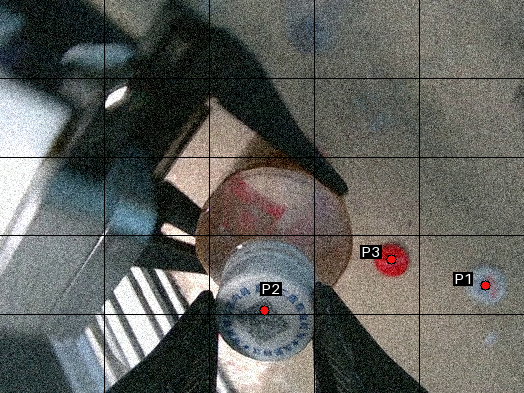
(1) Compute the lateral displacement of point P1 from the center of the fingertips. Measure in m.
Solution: 0.196 m right, more or less.
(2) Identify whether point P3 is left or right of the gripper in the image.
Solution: Point P3? right.
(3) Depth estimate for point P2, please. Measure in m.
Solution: Looks like 0.086 m.
